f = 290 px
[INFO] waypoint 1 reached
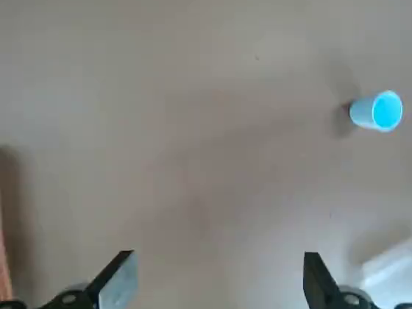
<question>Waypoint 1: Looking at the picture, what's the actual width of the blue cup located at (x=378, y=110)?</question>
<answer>3in.</answer>
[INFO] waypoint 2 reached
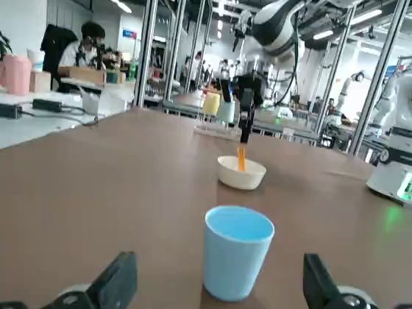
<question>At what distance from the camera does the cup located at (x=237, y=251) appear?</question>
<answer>11in.</answer>
